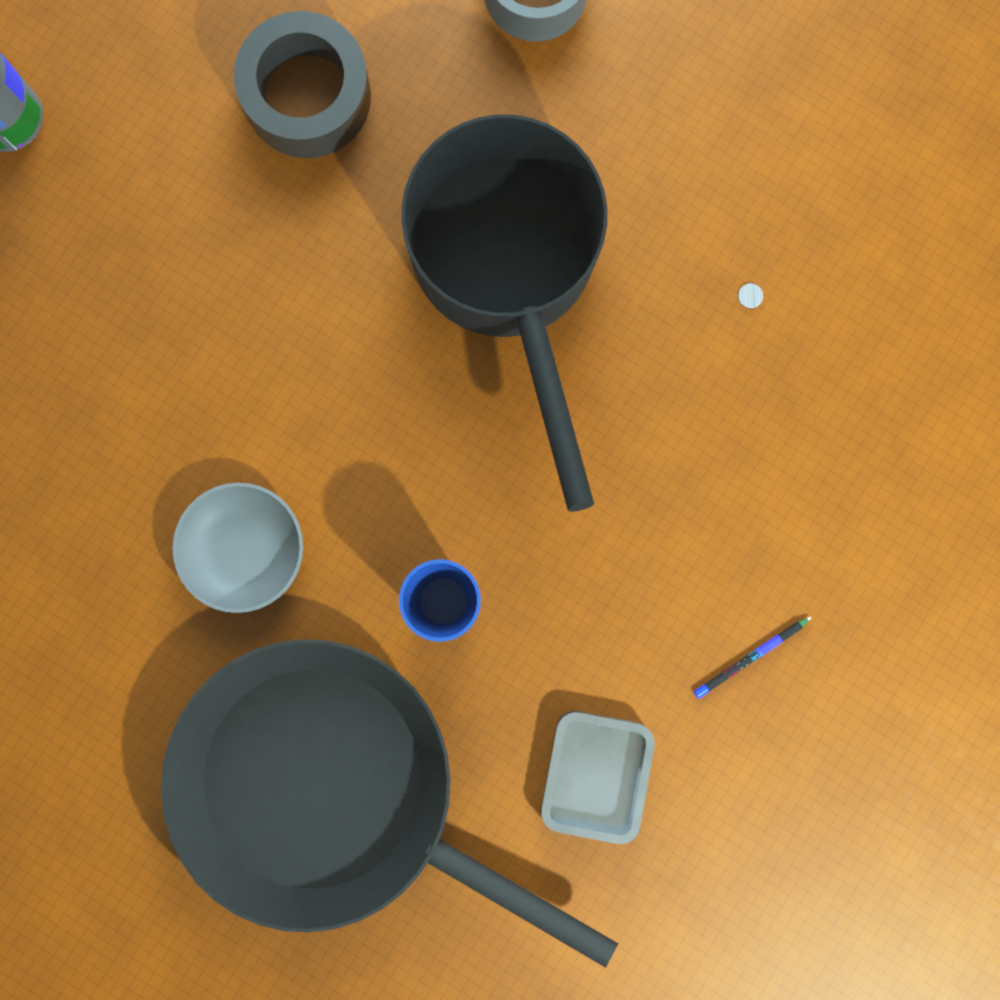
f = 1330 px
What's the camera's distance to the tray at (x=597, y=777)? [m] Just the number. 1.151
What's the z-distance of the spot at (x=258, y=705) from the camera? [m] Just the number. 1.152
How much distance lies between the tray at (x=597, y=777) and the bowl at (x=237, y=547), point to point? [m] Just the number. 0.371
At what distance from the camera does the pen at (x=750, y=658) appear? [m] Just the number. 1.156
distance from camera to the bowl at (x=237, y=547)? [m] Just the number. 1.163
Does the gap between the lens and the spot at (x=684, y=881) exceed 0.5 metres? Yes
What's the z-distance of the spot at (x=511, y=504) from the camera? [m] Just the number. 1.173
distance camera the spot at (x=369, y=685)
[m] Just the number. 1.154
